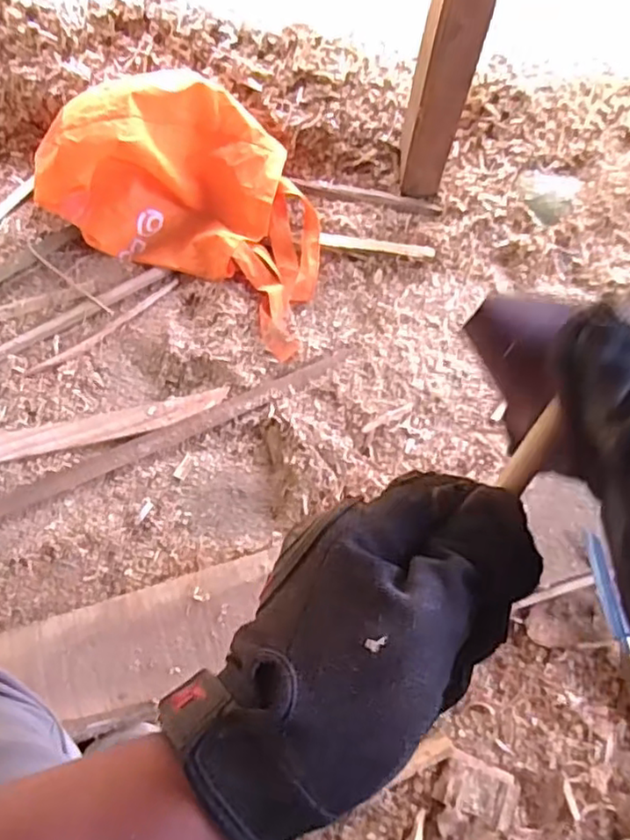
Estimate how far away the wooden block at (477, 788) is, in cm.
61.3
